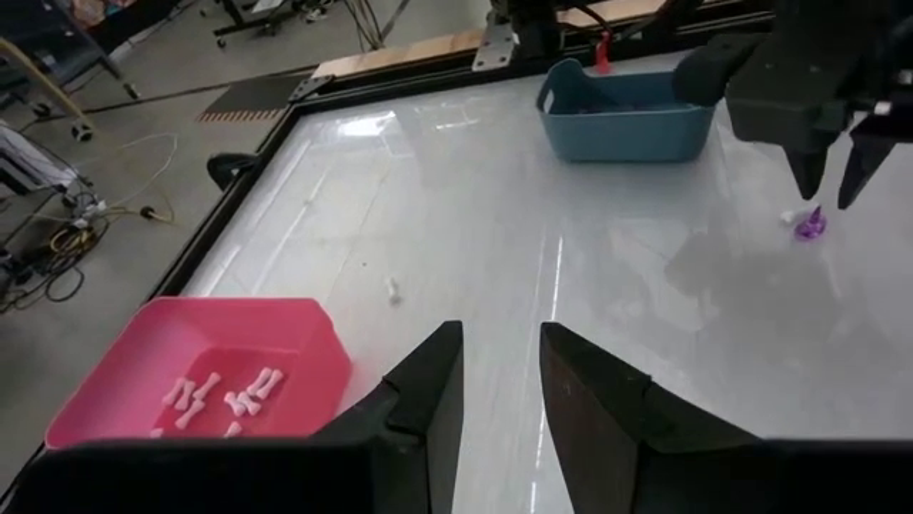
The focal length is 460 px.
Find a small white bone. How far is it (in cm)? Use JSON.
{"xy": [197, 406], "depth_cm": 37.3}
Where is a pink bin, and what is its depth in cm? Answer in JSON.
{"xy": [189, 337], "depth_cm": 40.6}
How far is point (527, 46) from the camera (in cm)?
56.7
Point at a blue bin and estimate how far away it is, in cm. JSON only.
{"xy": [616, 120], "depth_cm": 38.5}
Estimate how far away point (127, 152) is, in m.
3.092
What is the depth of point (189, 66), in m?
3.940
